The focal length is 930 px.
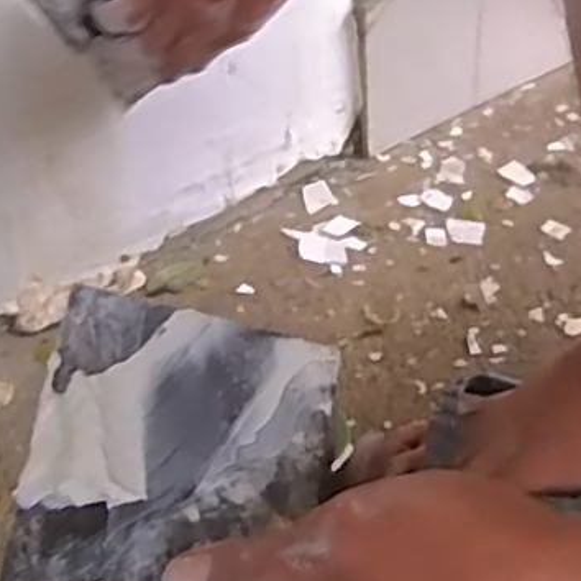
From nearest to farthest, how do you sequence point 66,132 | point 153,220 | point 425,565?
1. point 425,565
2. point 66,132
3. point 153,220

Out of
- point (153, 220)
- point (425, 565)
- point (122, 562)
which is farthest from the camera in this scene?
point (153, 220)

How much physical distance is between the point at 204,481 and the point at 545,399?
0.238m

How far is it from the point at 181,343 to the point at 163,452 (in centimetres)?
3.5

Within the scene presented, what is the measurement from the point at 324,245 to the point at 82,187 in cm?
17.9

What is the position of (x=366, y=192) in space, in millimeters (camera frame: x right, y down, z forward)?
(60, -76, 735)

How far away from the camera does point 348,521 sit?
23.1 cm

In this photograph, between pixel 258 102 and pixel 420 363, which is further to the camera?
pixel 258 102

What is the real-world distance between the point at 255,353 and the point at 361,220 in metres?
0.421

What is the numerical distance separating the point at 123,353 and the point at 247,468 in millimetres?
59

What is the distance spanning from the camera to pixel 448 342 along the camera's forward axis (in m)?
0.605

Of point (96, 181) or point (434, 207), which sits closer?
point (96, 181)

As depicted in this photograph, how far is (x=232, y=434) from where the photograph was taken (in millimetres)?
287

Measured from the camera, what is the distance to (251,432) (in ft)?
0.937

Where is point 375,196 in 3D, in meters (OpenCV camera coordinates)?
(0.066, -0.073, 0.730)

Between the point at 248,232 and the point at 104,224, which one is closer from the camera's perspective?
the point at 104,224

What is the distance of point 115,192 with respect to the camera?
2.053ft

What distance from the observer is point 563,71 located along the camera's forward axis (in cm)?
85.1

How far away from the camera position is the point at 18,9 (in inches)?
21.18

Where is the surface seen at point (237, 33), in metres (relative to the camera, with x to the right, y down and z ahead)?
(-0.030, -0.143, 0.528)

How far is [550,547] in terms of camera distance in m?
0.213

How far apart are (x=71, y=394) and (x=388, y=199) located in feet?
1.516

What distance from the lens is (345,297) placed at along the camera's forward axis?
642 millimetres
